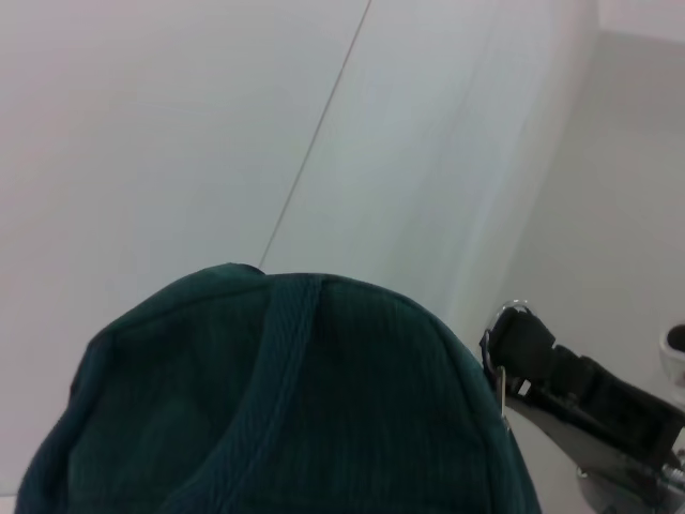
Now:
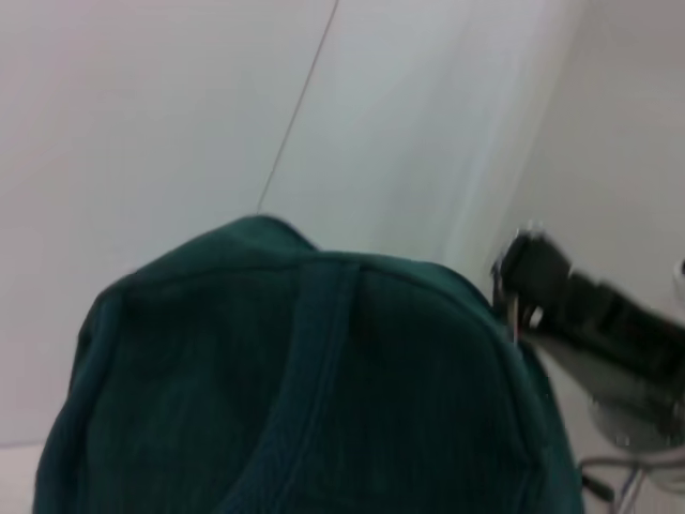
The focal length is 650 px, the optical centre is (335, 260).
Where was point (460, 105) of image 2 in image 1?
[460, 167]
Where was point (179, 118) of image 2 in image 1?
[188, 177]
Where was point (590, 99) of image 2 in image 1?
[589, 163]
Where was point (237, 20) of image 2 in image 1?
[246, 88]
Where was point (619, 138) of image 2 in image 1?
[618, 202]
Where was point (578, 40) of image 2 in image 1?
[577, 107]
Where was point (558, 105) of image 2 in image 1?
[558, 169]
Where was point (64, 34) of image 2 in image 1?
[84, 99]
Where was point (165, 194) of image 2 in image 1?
[172, 248]
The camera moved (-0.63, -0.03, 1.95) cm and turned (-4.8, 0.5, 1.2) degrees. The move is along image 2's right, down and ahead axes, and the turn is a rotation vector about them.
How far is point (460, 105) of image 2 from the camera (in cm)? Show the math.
Same point in image 1: (460, 167)
Lens distortion: small
With the camera's turn undone = (460, 167) rotated by (4.8, -0.5, -1.2) degrees = (453, 108)
Shift in x = 453 − 460 = -7 px, too small to triangulate
Depth by eye ≈ 100.5 cm
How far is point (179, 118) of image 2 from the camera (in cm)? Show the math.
Same point in image 1: (188, 177)
Lens distortion: small
With the camera's turn undone = (188, 177) rotated by (4.8, -0.5, -1.2) degrees = (178, 124)
Shift in y = 124 − 118 = 6 px, too small to triangulate
Depth by eye ≈ 51.3 cm
